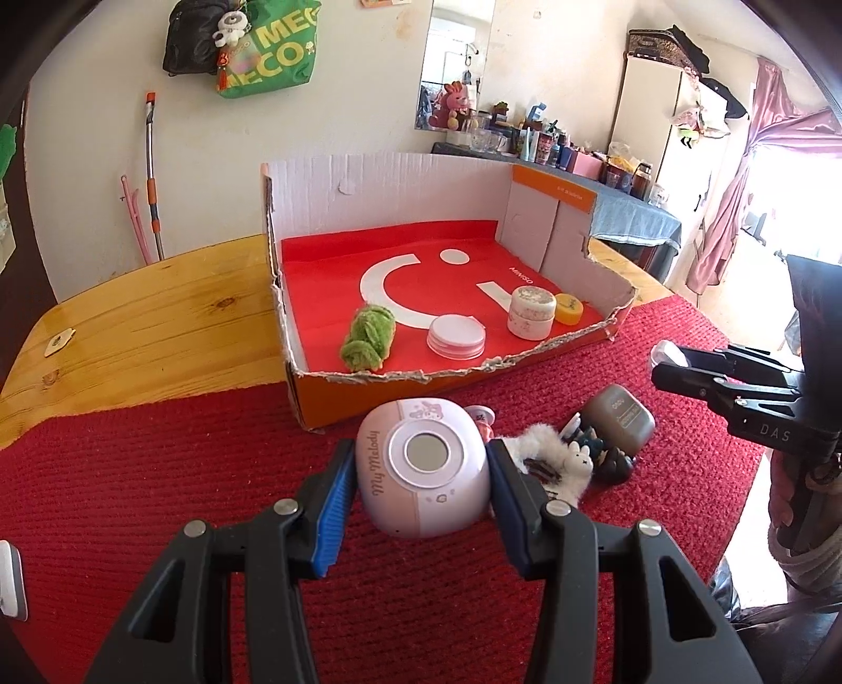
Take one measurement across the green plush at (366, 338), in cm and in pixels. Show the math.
Real span: about 2.7 cm
Edge pixels: (347, 331), (390, 348)
Apparent span = sqrt((390 - 347)^2 + (348 - 331)^2) = 46 px
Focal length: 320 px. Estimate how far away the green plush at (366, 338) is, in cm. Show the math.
Distance from the camera = focal length * real span / apparent span = 320 * 2.7 / 46 = 18.8 cm
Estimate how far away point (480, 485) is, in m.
0.10
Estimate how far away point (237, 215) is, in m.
1.01
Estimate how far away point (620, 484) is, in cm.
15.7
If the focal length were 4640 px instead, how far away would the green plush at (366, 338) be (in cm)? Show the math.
Distance from the camera = focal length * real span / apparent span = 4640 * 2.7 / 46 = 272.3 cm
